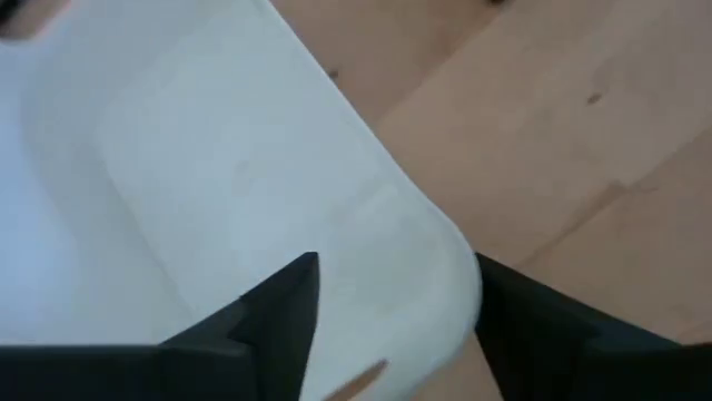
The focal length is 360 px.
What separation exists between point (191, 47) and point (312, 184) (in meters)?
0.103

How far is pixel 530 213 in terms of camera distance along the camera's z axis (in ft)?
0.511

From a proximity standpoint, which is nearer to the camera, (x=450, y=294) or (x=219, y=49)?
(x=450, y=294)

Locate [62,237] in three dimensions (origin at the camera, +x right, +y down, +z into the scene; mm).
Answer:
(-172, 20, 207)

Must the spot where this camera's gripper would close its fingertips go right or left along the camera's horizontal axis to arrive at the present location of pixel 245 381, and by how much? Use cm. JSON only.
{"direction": "left", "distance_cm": 2.7}

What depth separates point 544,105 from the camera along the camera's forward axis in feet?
0.513

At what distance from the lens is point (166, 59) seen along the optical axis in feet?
0.646

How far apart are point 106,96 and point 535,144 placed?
9.09 inches

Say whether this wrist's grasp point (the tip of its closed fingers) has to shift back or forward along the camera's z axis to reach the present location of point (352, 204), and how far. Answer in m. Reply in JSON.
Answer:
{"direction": "forward", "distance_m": 0.060}

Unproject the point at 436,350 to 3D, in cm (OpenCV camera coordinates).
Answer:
(3.4, 6.5, 15.8)

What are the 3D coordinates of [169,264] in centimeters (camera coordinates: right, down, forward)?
(-10.0, 3.2, 19.0)

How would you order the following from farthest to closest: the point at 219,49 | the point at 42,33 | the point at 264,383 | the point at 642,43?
1. the point at 42,33
2. the point at 219,49
3. the point at 642,43
4. the point at 264,383

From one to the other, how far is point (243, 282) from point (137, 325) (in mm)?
68

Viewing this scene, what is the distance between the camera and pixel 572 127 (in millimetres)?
154

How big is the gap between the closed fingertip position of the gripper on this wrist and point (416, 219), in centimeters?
5.7

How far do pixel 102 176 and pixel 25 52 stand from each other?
9.3 cm

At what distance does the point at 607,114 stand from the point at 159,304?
234mm

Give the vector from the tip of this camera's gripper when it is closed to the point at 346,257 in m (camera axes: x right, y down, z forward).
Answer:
(-0.016, 0.006, 0.059)

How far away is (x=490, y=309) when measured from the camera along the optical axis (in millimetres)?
86

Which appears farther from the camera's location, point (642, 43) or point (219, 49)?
point (219, 49)

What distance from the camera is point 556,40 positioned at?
0.157m

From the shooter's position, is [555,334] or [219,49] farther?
[219,49]

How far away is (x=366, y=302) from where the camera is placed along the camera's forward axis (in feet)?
0.544

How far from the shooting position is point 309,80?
0.178 m

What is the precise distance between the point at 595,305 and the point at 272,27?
0.648ft

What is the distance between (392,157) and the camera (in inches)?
6.59

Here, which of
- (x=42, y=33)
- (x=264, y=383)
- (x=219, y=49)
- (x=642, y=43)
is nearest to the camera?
(x=264, y=383)
